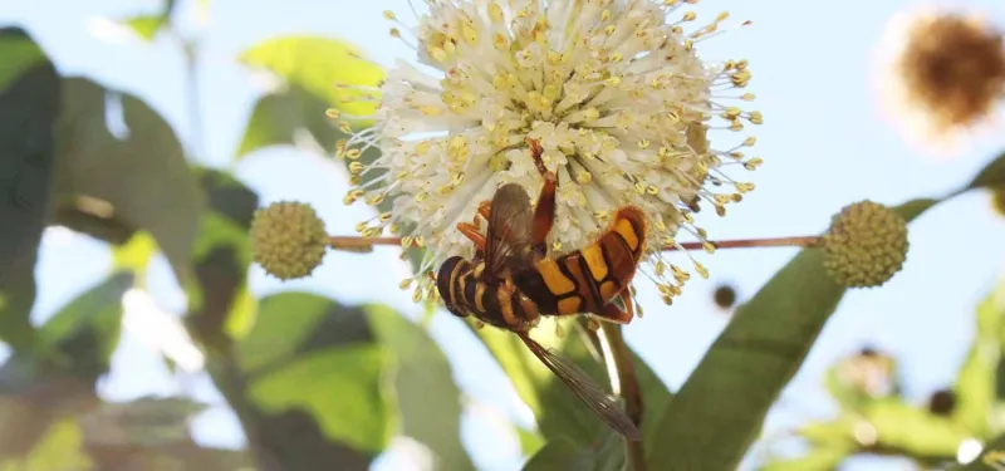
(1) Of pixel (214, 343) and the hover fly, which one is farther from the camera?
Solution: pixel (214, 343)
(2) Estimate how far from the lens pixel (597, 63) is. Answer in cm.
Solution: 15.0
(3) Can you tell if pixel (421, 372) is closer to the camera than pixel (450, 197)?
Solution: nope
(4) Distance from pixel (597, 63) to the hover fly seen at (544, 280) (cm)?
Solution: 2.1
